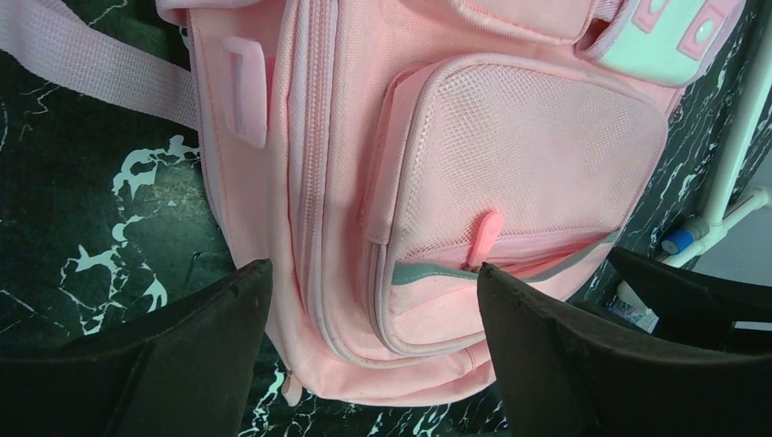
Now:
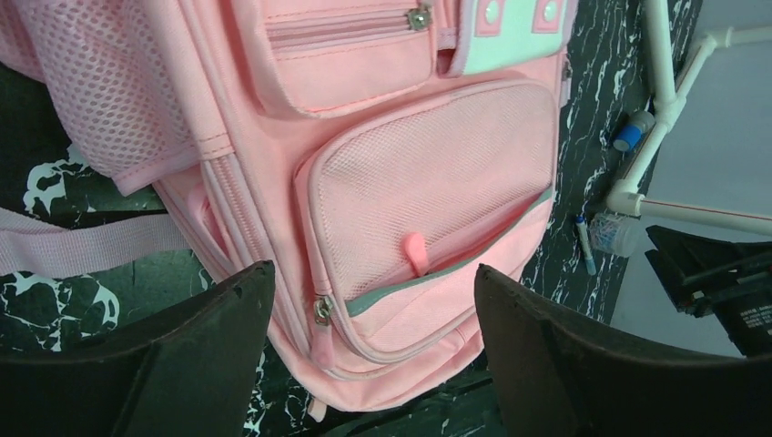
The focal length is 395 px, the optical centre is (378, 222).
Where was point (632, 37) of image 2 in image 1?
[712, 145]
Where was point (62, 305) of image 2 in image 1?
[114, 290]
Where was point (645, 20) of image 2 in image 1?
[727, 133]
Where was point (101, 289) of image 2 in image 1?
[155, 282]
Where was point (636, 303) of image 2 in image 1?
hidden
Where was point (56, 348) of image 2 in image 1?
[94, 331]
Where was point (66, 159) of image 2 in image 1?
[166, 149]
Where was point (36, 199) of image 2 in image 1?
[125, 182]
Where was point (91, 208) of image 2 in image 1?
[173, 203]
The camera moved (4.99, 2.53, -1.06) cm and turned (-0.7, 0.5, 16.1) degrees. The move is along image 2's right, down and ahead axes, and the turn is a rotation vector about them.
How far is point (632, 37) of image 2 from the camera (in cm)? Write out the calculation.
Match in image 1: (712, 145)
Lens distortion: small
Without the rotation = (712, 145) rotated by (0.7, -0.5, -16.1) degrees = (673, 52)
Shift in x = 673 − 632 = 41 px
Pixels from centre = 673 − 378 = 295 px
Depth = (focal length × move right − pixels from centre × move ahead) / shift = (395 × 4.99 − 295 × (-1.06)) / 41 = (1971.05 − (-312.7)) / 41 = 2283.75 / 41 = 55.7 cm
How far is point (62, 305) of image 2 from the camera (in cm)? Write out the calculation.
Match in image 1: (114, 290)
Lens distortion: small
Without the rotation = (114, 290) rotated by (0.7, -0.5, -16.1) degrees = (139, 357)
Shift in x = 139 − 62 = 77 px
Pixels from centre = 139 − 378 = -239 px
Depth = (focal length × move right − pixels from centre × move ahead) / shift = (395 × 4.99 − (-239) × (-1.06)) / 77 = (1971.05 − 253.34) / 77 = 1717.71 / 77 = 22.3 cm
